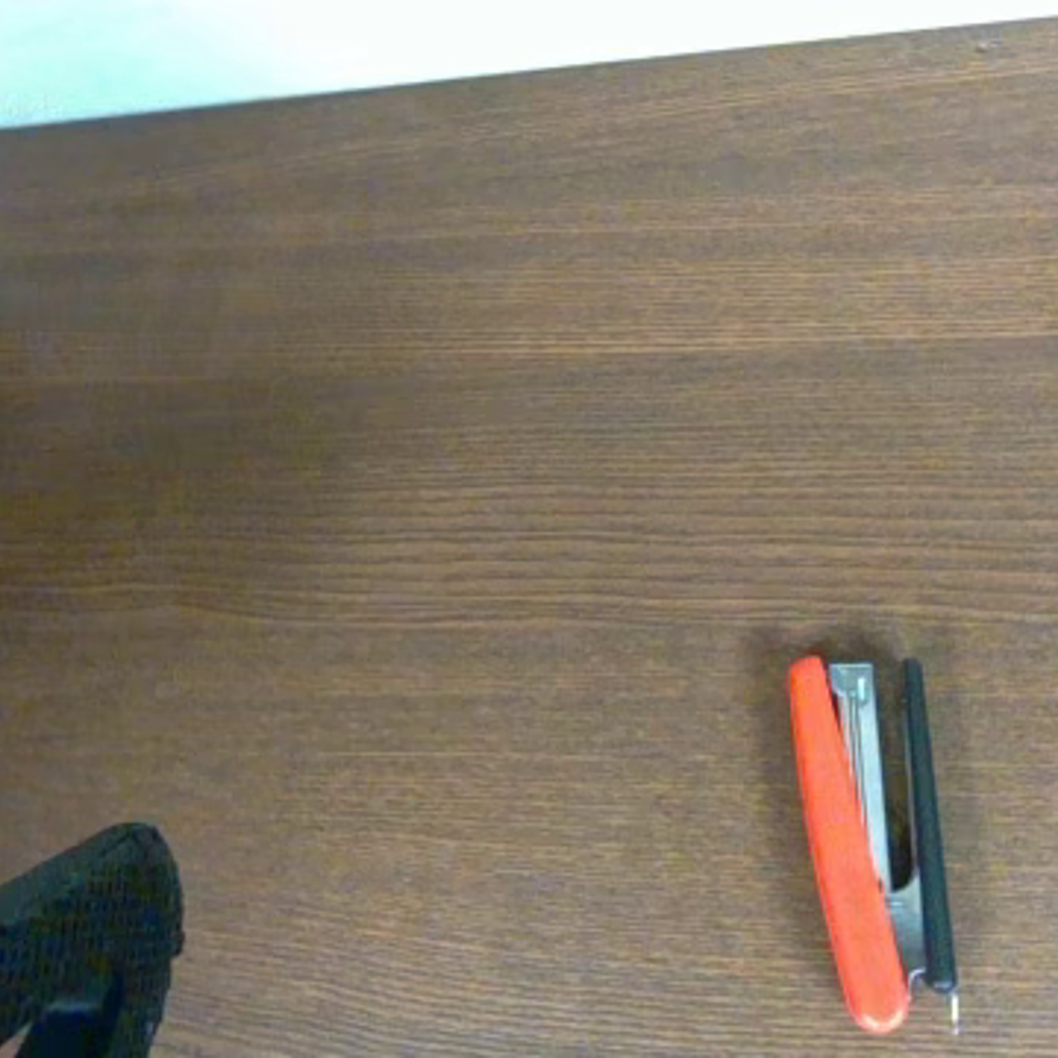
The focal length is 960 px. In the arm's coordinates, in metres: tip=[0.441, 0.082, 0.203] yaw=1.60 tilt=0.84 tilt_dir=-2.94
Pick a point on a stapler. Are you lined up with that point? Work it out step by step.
Stapler: at (889, 912)
Spot straight below the gripper: (775, 892)
Error right in the picture ≈ 0.033 m
Error up in the picture ≈ -0.005 m
Picture right, in the arm's axes = (cos(yaw), sin(yaw)) = (cos(1.60), sin(1.60)) = (-0.029, 1.000)
Picture up, in the arm's axes = (-sin(yaw), cos(yaw)) = (-1.000, -0.029)
Move = error right · picture right + error up · picture up = 0.033 · (-0.029, 1.000) + (-0.005) · (-1.000, -0.029) = (0.004, 0.033) m
Target = tip + move = (0.441, 0.082) + (0.004, 0.033) = (0.445, 0.115) m
Distance to move = √(0.004² + 0.033²) = 0.033 m
Lined up (within 0.02 m)? 0.033 ≥ 0.02, so no
